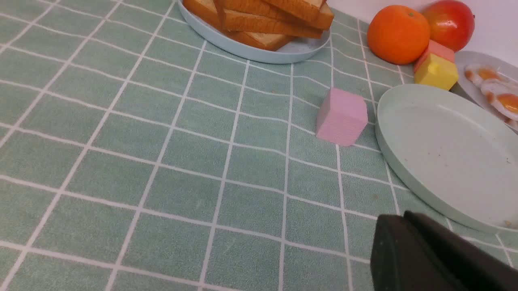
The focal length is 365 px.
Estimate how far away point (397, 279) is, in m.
0.087
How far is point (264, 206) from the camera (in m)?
0.247
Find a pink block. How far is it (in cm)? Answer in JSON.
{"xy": [342, 117], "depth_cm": 30.7}
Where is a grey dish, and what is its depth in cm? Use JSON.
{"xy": [471, 60], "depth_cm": 51.7}
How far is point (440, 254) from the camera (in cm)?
9.3
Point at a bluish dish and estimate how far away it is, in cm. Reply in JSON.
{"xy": [259, 54], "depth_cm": 36.9}
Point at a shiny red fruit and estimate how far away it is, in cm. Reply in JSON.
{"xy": [449, 24], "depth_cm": 46.4}
